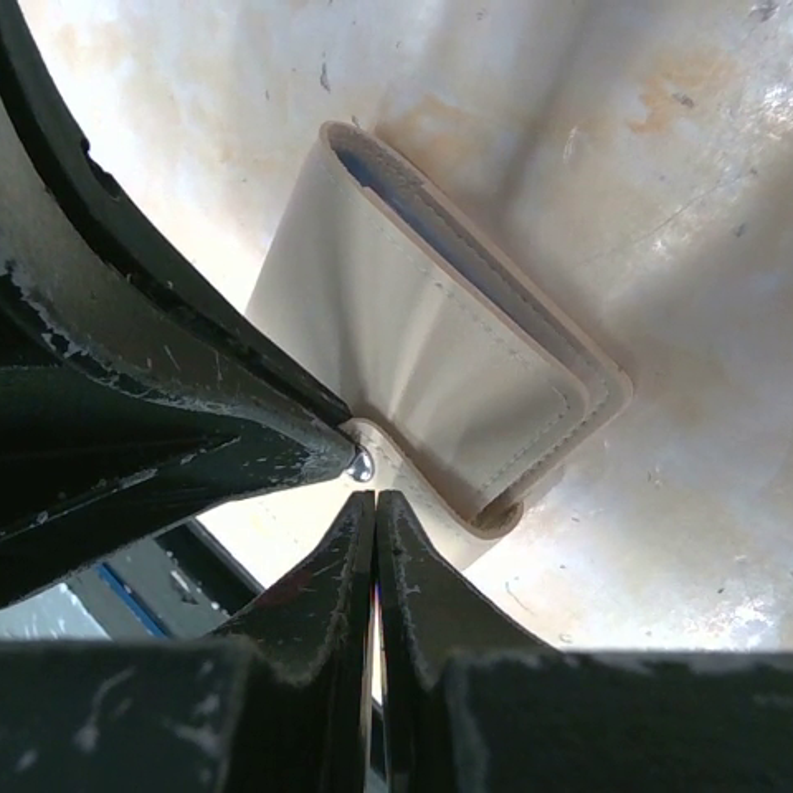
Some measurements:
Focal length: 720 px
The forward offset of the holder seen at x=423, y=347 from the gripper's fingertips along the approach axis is 1.7 centimetres.
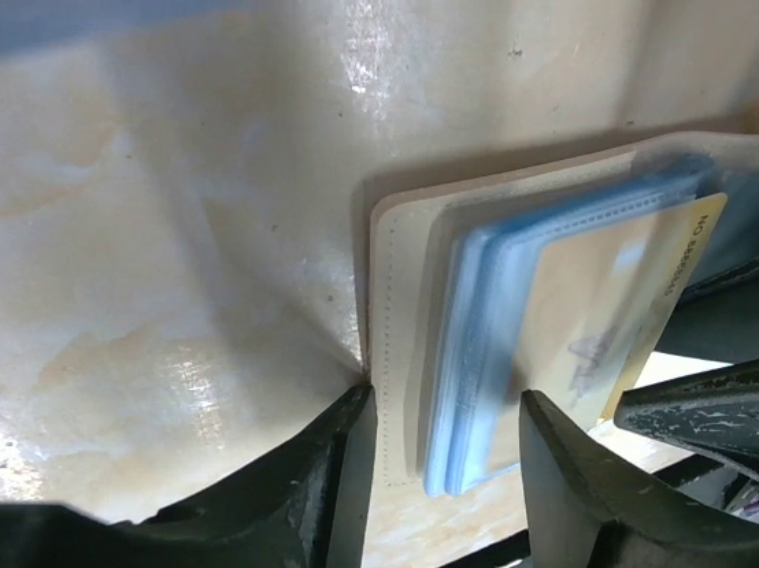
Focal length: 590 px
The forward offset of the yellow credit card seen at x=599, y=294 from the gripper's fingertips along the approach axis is 1.6 centimetres.
